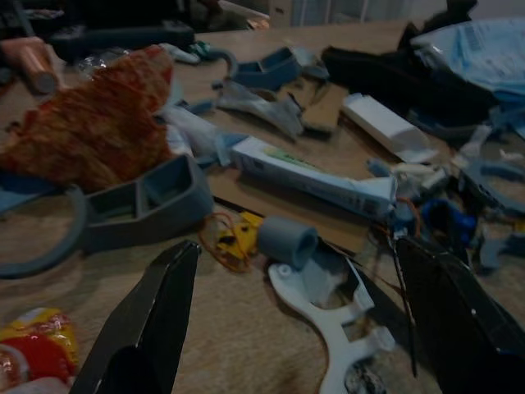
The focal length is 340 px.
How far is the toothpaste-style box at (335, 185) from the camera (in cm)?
25.6
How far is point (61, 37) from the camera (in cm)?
45.1
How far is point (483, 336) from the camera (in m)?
0.066
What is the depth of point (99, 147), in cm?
25.6
